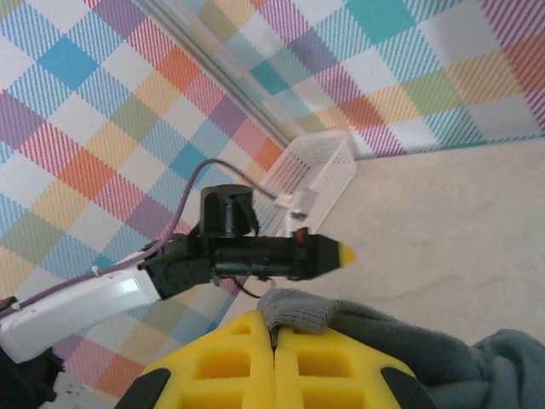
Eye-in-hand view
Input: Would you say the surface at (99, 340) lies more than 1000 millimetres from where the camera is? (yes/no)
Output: No
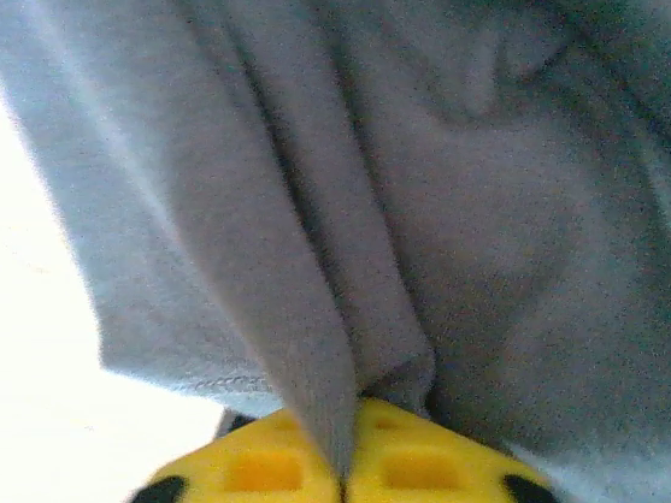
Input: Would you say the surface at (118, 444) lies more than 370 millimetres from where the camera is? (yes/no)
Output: No
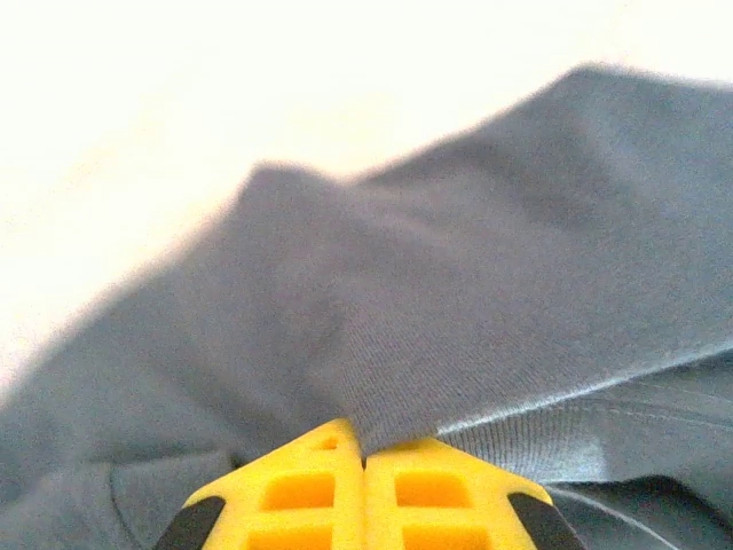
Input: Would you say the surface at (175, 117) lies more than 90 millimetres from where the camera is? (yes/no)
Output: Yes
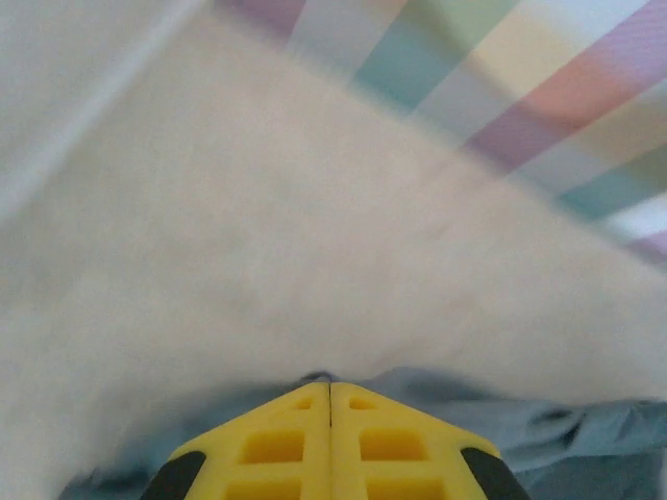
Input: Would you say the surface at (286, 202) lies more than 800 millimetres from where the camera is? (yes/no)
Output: No
